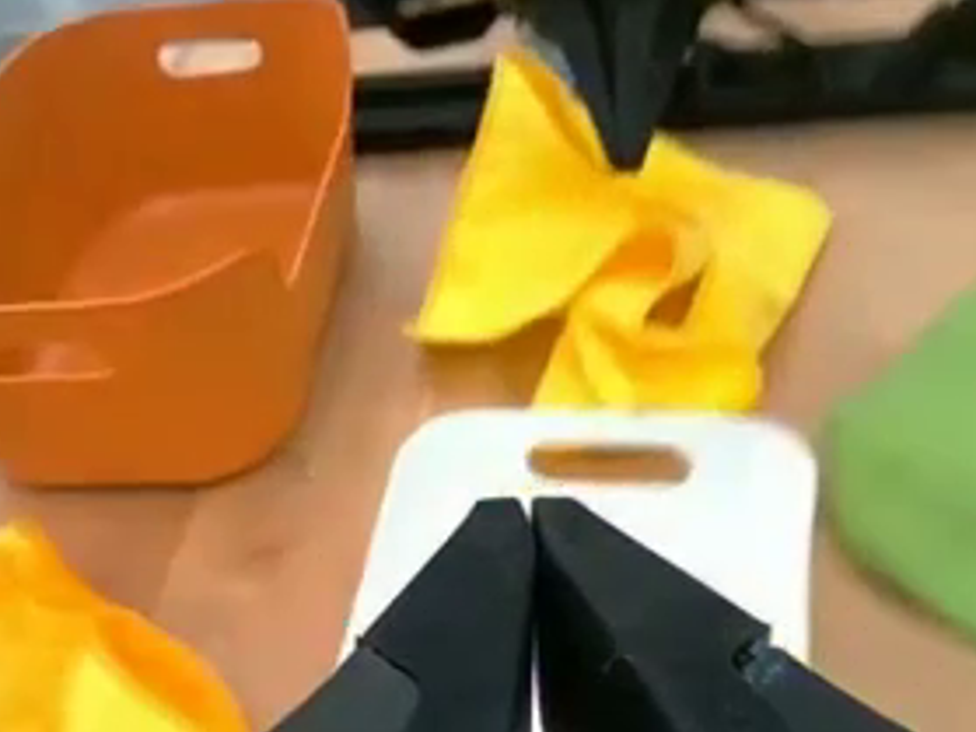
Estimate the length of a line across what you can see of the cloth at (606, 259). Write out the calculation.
Actual size ~ 16.3 cm
Edges: (460, 199), (773, 329)
Apparent size = sqrt((773 - 460)**2 + (329 - 199)**2) = 339 px
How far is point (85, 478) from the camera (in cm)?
50.6
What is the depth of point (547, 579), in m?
0.094
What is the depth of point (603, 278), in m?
0.489
